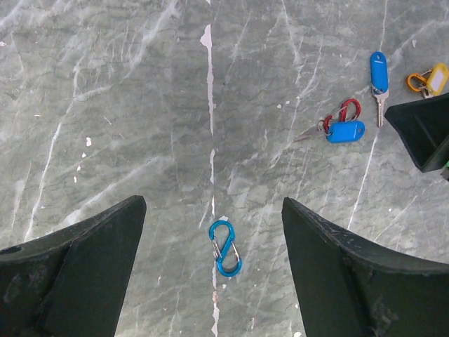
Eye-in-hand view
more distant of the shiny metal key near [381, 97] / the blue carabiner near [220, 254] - the shiny metal key
